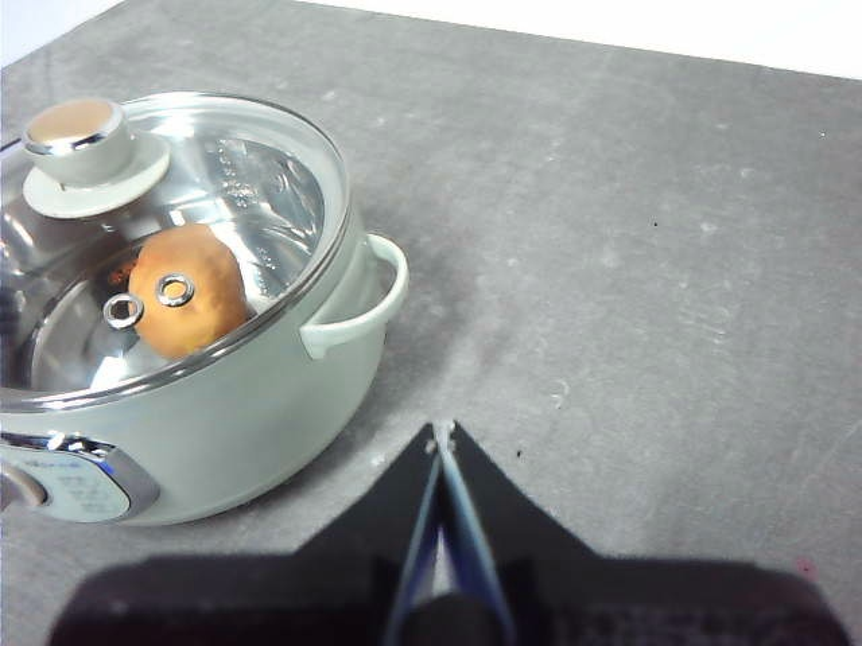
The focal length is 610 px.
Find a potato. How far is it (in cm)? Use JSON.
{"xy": [186, 307], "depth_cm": 32.9}
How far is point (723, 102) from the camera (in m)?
0.60
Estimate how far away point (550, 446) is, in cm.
37.2
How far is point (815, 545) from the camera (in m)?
0.32
